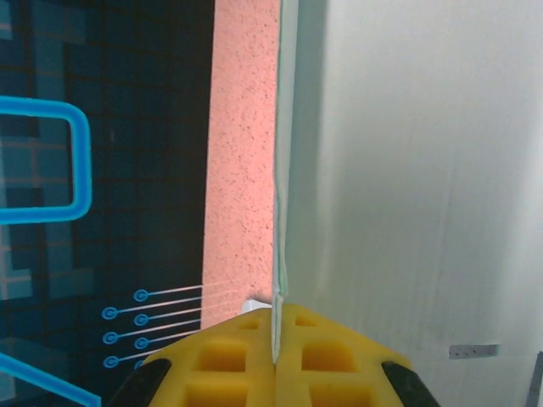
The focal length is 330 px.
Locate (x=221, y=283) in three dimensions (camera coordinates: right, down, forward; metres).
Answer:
(-0.063, 0.102, 0.419)

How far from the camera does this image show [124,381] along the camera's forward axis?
0.461m

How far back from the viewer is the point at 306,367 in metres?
0.070

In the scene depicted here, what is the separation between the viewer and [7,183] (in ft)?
1.135

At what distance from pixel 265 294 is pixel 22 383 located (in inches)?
13.05

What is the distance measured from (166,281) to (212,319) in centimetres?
8.2

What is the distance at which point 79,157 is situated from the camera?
372 millimetres

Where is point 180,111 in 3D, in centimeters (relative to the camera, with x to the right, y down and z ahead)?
(-11.4, -11.5, 41.4)

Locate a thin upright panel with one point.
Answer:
(382,170)

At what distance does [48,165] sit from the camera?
0.360 meters

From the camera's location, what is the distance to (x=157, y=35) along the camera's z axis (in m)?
0.382

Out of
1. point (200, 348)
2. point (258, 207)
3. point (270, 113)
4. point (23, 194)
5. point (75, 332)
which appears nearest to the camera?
point (200, 348)

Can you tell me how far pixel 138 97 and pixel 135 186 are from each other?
10.7 cm

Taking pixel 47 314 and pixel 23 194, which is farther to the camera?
pixel 47 314

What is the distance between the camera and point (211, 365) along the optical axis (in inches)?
2.81

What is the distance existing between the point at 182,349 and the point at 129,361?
47.1 centimetres

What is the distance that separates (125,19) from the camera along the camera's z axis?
1.191 feet

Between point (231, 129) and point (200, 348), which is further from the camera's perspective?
point (231, 129)
